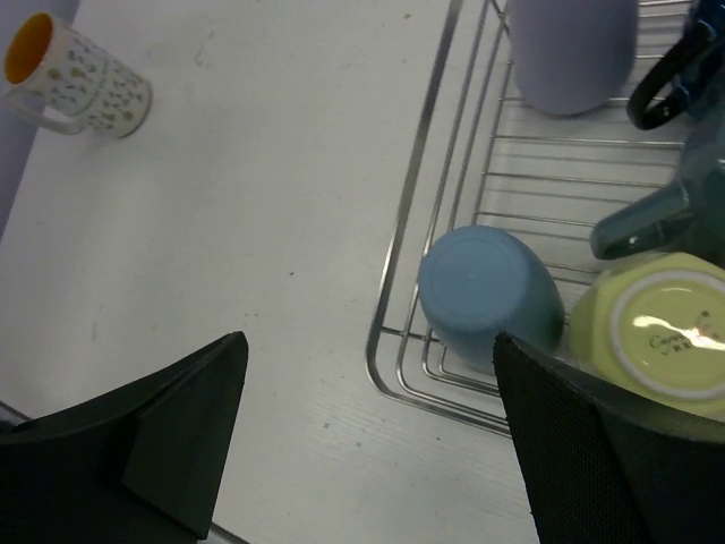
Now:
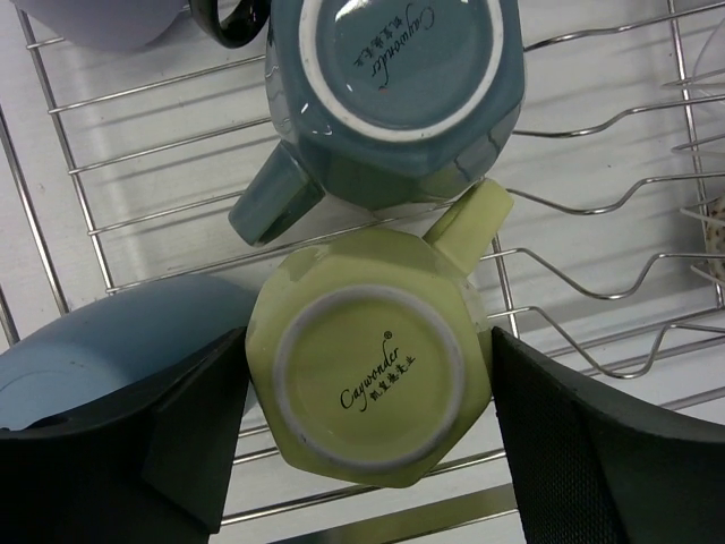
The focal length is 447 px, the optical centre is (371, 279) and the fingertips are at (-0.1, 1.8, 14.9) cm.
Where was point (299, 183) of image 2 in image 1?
[679, 207]
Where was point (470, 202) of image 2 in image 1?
out of view
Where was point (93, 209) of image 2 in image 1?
[482, 200]
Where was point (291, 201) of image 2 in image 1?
[656, 223]
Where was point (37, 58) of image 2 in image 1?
[500, 106]
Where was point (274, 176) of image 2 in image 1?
[658, 200]
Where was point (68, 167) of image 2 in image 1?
[483, 169]
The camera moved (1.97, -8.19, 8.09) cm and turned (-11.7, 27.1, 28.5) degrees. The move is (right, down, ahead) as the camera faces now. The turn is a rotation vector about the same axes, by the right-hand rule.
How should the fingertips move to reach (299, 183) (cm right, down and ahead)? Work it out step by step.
In image 1: (679, 207)
Lens distortion: small
Without the rotation = (679, 207) rotated by (11.7, -27.1, -28.5) degrees = (365, 50)
Disparity in y = 50 - 183 = -133 px
Pixels from centre = 50 - 279 = -229 px
Depth = (focal length * move down - pixels from centre * move ahead) / disparity = (447 * (-8.19) - (-229) * 8.09) / (-133) = (-3660.93 - (-1852.61)) / (-133) = -1808.32 / (-133) = 13.6 cm
Right of the camera = (x - centre x) * depth / focal length = (299 - 371) * 13.6 / 447 = -2.2 cm
Down from the camera = (y - centre y) * depth / focal length = (183 - 279) * 13.6 / 447 = -2.9 cm
Offset = (right, down, depth) - fingertips = (-2.2, -2.9, 13.6) - (-0.1, 1.8, 14.9) = (-2.1, -4.7, -1.3) cm
Between the fingers? no
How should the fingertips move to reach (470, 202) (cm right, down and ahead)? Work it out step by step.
In image 1: out of view, so can't triangulate
Depth ~ 16.5 cm
Right of the camera = (x - centre x) * depth / focal length = (470 - 371) * 16.5 / 447 = 3.7 cm
Down from the camera = (y - centre y) * depth / focal length = (202 - 279) * 16.5 / 447 = -2.8 cm
Offset = (right, down, depth) - fingertips = (3.7, -2.8, 16.5) - (-0.1, 1.8, 14.9) = (3.8, -4.6, 1.6) cm
Between the fingers? no
